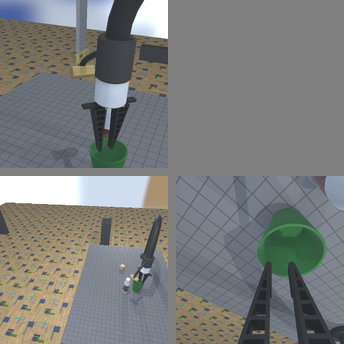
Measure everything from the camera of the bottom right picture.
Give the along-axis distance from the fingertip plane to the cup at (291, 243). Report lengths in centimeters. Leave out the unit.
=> 7.4
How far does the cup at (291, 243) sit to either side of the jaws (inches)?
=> right: 0.9
